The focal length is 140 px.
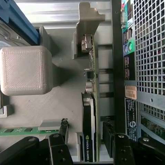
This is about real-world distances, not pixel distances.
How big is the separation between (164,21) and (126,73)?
93 millimetres

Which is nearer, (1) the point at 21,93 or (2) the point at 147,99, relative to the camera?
(1) the point at 21,93

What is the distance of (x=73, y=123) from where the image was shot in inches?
8.53

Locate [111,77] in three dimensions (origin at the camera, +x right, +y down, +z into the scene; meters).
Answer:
(0.047, -0.009, 0.224)

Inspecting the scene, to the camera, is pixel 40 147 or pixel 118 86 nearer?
pixel 40 147

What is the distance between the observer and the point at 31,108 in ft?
0.696

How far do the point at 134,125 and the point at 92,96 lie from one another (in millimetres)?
105

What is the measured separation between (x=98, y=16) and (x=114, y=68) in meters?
0.122

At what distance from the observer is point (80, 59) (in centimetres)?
21.6

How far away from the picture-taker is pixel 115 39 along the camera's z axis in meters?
0.208

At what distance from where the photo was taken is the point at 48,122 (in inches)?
8.36

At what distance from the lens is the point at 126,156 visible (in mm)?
78

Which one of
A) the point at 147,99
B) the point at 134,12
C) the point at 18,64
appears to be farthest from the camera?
the point at 134,12

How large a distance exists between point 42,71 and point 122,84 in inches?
6.23

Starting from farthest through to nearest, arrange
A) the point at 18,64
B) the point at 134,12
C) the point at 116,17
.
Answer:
the point at 116,17 > the point at 134,12 > the point at 18,64

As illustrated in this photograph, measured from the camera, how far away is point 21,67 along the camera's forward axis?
0.249 ft

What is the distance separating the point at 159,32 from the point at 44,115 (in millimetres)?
187

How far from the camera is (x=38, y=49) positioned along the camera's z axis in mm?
77

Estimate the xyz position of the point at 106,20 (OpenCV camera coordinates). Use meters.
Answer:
(0.040, -0.101, 0.222)

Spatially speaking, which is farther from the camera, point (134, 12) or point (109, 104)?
point (109, 104)

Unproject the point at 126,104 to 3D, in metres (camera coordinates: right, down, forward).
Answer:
(0.068, 0.035, 0.208)

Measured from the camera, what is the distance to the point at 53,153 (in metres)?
0.078

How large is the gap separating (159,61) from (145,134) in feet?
0.374
